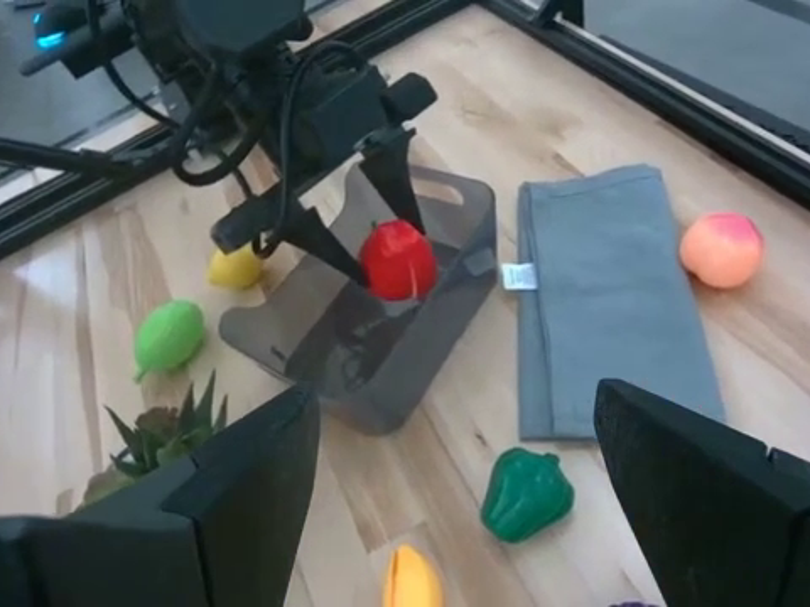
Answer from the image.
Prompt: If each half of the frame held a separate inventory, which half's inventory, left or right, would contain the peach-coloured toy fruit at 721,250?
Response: right

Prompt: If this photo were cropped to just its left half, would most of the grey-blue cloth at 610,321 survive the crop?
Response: no

